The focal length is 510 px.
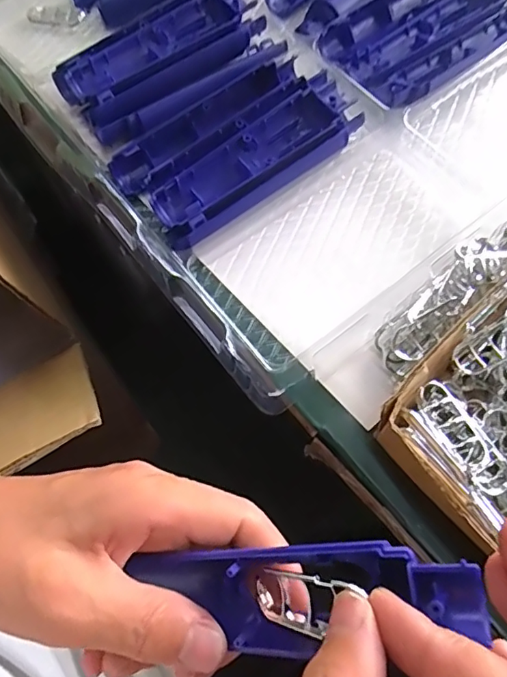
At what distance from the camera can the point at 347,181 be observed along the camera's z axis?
0.390 m

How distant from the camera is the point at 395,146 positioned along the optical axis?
401 mm

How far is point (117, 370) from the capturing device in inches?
43.57

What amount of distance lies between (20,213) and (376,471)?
0.802m

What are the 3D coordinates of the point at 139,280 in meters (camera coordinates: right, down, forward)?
(-0.233, -0.118, 1.043)

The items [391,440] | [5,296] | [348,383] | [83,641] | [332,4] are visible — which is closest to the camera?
[83,641]

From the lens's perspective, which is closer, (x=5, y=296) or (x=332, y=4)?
(x=332, y=4)

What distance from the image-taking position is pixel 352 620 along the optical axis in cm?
16.3

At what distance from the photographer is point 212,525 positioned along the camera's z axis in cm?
20.4

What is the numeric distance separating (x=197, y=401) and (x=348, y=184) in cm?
83.1

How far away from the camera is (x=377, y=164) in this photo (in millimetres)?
395

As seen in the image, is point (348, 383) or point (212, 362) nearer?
point (348, 383)

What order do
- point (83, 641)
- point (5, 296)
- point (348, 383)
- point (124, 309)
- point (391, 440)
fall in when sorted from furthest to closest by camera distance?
point (124, 309) > point (5, 296) > point (348, 383) > point (391, 440) > point (83, 641)

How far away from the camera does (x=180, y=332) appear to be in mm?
1109

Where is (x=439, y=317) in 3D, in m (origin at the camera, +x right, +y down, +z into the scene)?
(0.117, -0.013, 0.320)

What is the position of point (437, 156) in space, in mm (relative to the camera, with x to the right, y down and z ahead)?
(143, -142, 396)

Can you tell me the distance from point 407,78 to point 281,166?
15.4cm

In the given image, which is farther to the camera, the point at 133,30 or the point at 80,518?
the point at 133,30

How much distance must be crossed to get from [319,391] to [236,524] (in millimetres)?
133

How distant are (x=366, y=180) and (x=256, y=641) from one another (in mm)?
319

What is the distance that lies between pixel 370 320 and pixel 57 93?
1.008 feet

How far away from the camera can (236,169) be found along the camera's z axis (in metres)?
0.374

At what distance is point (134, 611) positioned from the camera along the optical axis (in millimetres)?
184
